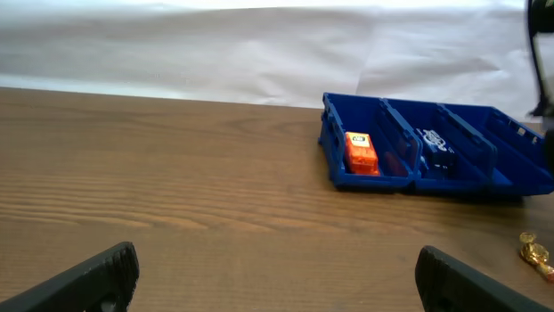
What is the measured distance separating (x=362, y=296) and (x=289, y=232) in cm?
9.8

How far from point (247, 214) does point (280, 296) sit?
0.11 metres

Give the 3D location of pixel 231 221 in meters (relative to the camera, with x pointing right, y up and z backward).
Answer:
(-0.053, -0.075, -0.331)

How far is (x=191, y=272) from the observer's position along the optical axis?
0.27 metres

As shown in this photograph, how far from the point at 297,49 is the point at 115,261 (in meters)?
0.54

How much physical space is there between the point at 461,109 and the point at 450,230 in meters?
0.25

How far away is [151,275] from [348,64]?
0.50m

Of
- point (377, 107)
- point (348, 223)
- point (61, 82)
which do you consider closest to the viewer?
point (348, 223)

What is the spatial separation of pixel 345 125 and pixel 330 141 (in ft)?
0.28

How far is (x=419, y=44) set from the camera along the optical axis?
1.817 feet

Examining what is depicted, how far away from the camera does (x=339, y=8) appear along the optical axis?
516 millimetres

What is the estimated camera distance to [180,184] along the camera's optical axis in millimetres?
376

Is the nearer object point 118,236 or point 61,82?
point 118,236

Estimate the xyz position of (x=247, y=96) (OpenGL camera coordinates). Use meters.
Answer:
(-0.064, 0.126, -0.615)

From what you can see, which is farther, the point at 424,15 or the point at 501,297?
the point at 424,15

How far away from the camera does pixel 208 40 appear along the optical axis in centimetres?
55.1

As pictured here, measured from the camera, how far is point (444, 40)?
551 mm

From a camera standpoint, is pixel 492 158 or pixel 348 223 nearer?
pixel 348 223

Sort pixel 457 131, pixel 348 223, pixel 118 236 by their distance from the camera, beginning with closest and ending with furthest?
pixel 118 236, pixel 348 223, pixel 457 131

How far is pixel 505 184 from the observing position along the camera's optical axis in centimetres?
38.9

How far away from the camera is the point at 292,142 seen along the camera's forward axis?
1.644 ft

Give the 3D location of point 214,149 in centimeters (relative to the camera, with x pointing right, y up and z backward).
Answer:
(-10.0, 1.1, -45.8)

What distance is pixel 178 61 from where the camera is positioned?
1.874 feet
